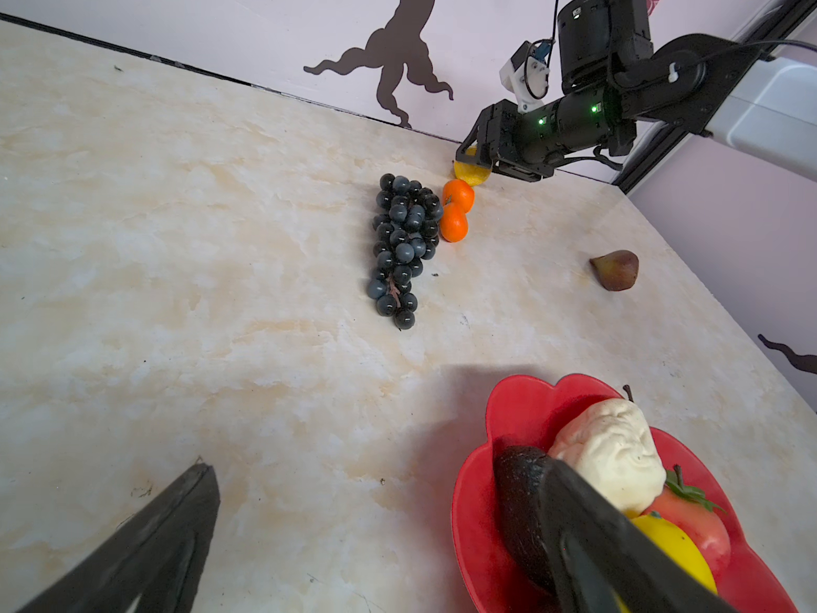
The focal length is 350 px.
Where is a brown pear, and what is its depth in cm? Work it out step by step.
Pixel: (617, 270)
Edge pixels: (611, 252), (622, 290)
Size in pixels = √((622 - 611)² + (290 - 252)²) = 40 px
Actual size ≈ 5.1 cm
Distance from the camera = focal length · actual size / size in pixels = 350 · 5.1 / 40 = 44.6 cm
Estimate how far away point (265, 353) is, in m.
0.266
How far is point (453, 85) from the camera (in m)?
0.588
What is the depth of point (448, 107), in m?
0.613
